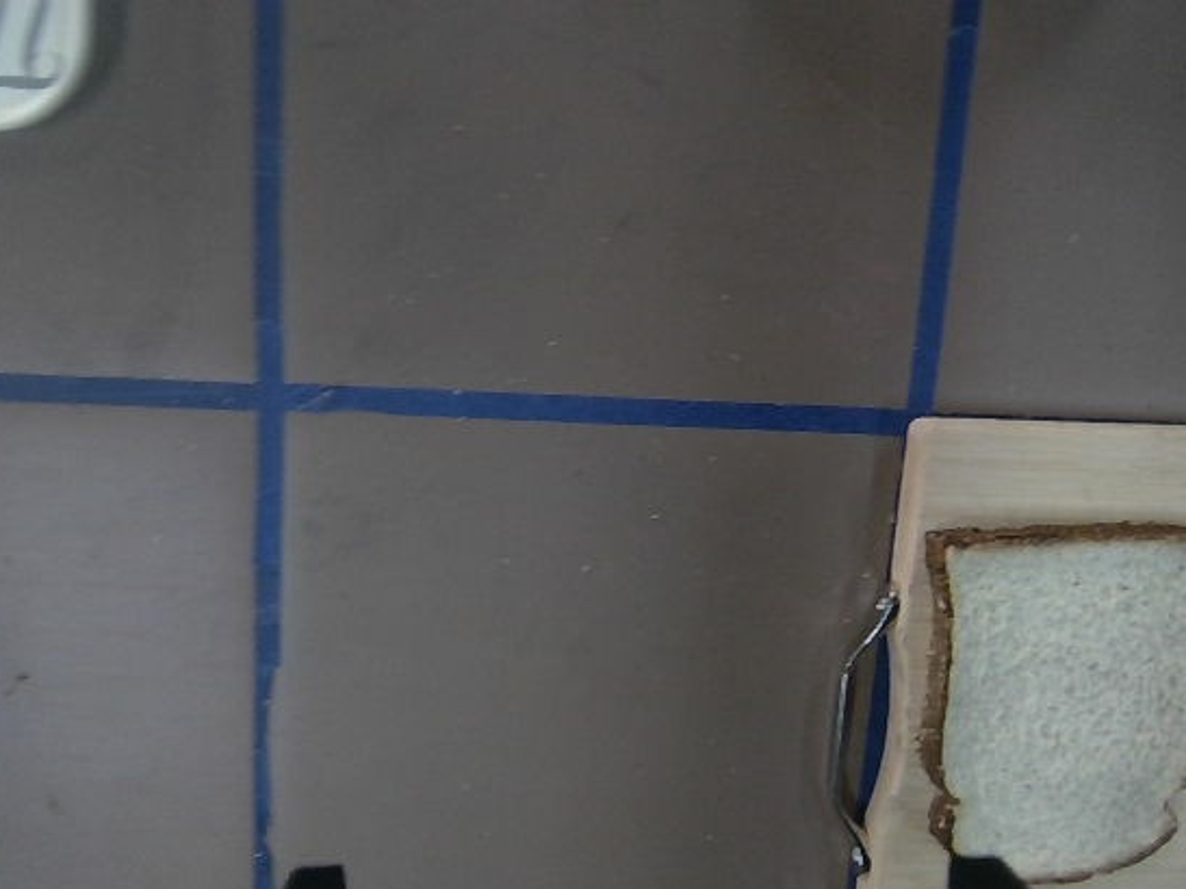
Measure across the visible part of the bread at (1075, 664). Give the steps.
Actual span ≈ 13.6 cm
Endpoints: (1068, 878), (1080, 525)
Span in pixels = √((1080 − 1068)² + (878 − 525)²) = 353 px
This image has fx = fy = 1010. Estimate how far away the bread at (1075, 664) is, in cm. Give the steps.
Distance from the camera = focal length × actual span ÷ span in pixels = 1010 × 13.6 ÷ 353 = 38.9 cm
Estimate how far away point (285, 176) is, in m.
0.35
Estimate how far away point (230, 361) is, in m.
0.36
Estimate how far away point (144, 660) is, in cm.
38.3
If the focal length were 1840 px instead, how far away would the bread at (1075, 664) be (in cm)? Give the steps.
Distance from the camera = focal length × actual span ÷ span in pixels = 1840 × 13.6 ÷ 353 = 70.9 cm
